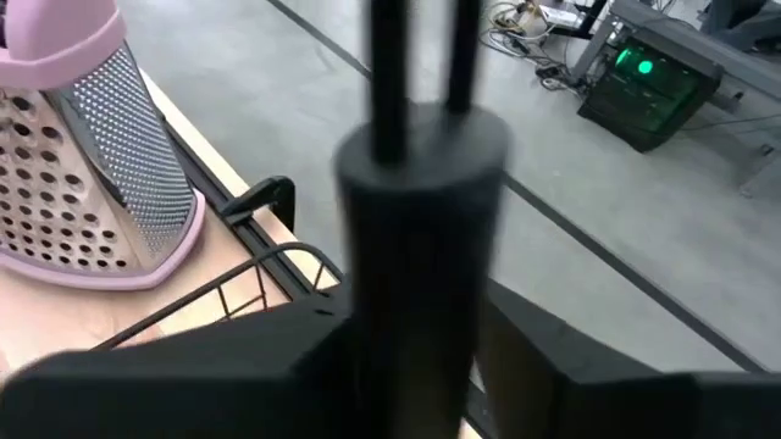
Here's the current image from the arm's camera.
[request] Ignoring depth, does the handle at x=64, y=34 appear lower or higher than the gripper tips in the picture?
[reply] higher
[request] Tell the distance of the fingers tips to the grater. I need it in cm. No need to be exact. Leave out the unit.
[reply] 26
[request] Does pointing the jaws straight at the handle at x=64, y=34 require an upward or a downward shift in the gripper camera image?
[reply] up
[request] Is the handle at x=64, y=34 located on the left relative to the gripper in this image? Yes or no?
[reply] yes
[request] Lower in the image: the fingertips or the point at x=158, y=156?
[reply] the fingertips
